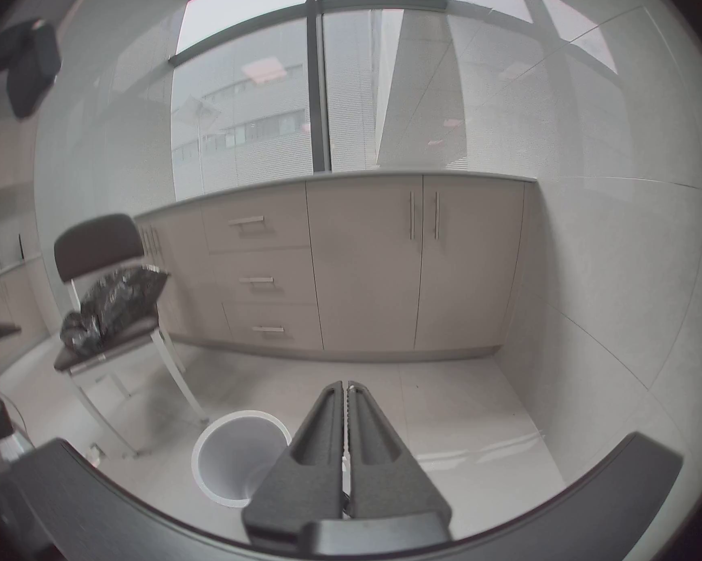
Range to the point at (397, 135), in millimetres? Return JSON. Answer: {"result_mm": 913}
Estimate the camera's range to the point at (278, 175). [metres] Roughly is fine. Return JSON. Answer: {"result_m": 1.06}
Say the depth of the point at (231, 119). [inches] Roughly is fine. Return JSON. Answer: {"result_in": 37}
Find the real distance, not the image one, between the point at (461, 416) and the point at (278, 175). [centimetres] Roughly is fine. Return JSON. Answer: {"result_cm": 141}
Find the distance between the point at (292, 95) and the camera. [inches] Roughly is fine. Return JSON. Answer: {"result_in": 34}
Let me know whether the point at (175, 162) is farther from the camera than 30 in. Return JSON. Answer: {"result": true}
